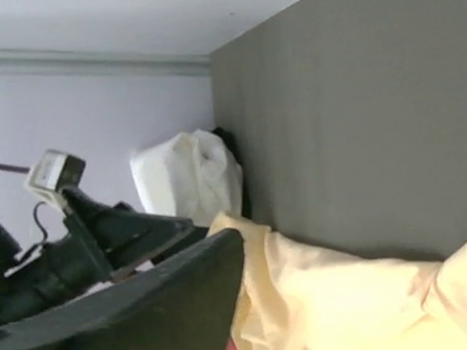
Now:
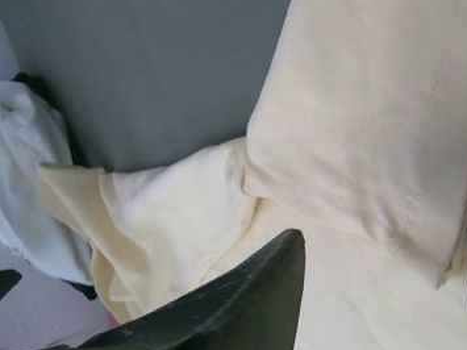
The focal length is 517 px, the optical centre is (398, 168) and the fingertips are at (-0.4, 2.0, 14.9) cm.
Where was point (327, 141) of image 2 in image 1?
out of view
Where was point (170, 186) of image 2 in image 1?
[347, 275]
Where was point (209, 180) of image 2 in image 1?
[390, 286]
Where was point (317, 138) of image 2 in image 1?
out of view
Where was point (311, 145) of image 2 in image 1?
out of view
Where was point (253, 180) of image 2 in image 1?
[434, 302]
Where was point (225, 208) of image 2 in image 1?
[398, 312]
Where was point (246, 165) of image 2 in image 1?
[432, 288]
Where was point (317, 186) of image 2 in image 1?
out of view
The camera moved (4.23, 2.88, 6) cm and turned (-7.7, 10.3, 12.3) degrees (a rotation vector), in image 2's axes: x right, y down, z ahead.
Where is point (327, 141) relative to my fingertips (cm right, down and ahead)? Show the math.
Same point in image 1: out of view, so can't triangulate
Estimated depth ≈ 18.3 cm
Right of the camera = (x - centre x) × depth / focal length = (327 - 398) × 18.3 / 517 = -2.5 cm
Down from the camera = (y - centre y) × depth / focal length = (141 - 168) × 18.3 / 517 = -1.0 cm
From the fingertips = (right, down, depth) - fingertips = (-2.5, -1.0, 18.3) - (-0.4, 2.0, 14.9) = (-2.1, -3.0, 3.4) cm
Between the fingers? no
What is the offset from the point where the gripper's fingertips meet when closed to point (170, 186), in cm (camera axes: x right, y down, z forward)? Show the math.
Same point in image 1: (347, 275)
Lens distortion: small
Corrected for the turn = (347, 275) rotated by (7.7, -10.3, -12.3) degrees = (270, 225)
Disparity in x = 270 - 170 = 100 px
Pixels from centre = 270 - 398 = -128 px
Depth = (focal length × move right - pixels from centre × move ahead) / disparity = (517 × 4.23 - (-128) × 6) / 100 = (2186.91 - (-768)) / 100 = 2954.91 / 100 = 29.5 cm
Right of the camera = (x - centre x) × depth / focal length = (170 - 398) × 29.5 / 517 = -13.0 cm
Down from the camera = (y - centre y) × depth / focal length = (186 - 168) × 29.5 / 517 = 1.0 cm
From the fingertips = (right, down, depth) - fingertips = (-13.0, 1.0, 29.5) - (-0.4, 2.0, 14.9) = (-12.6, -1.0, 14.6) cm
Between the fingers? no
